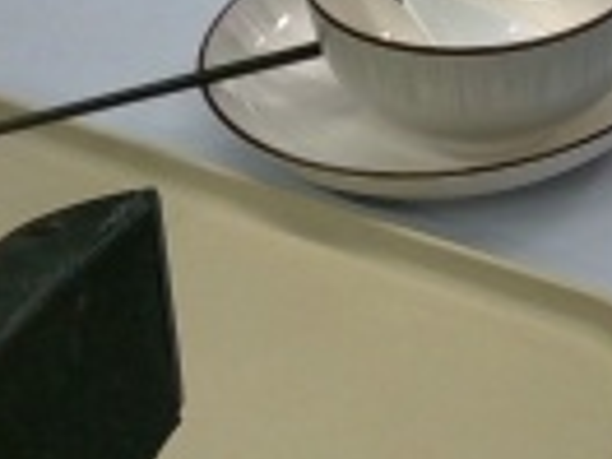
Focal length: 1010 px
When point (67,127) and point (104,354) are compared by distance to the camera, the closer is point (104,354).
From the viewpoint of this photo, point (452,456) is 10 inches away.
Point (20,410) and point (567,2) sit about 12 inches from each other.
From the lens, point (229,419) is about 11 inches away.
